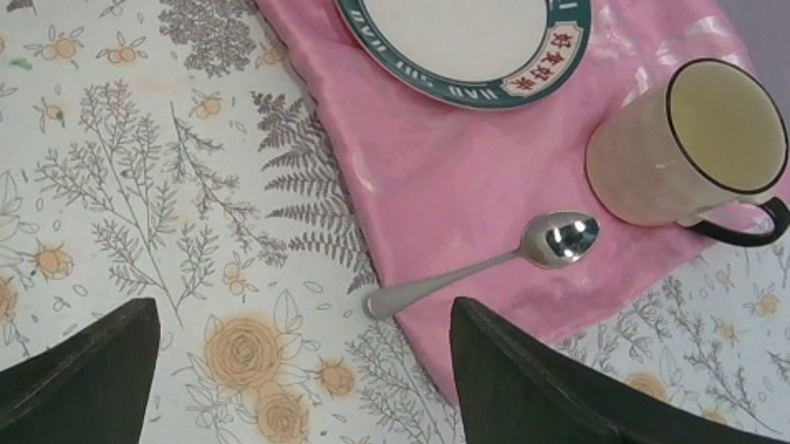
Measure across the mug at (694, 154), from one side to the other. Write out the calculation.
Actual span ~ 10.5 cm
Opposite edges: (681, 223), (714, 59)
Span in the image = sqrt((714 - 681)**2 + (223 - 59)**2) = 167 px
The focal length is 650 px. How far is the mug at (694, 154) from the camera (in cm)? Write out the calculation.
Depth = focal length * actual span / span in the image = 650 * 10.5 / 167 = 40.9 cm
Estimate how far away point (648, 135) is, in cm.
39.5
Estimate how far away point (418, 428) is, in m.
0.382
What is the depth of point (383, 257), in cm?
39.7
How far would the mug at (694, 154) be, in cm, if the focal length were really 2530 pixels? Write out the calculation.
Depth = focal length * actual span / span in the image = 2530 * 10.5 / 167 = 159.1 cm
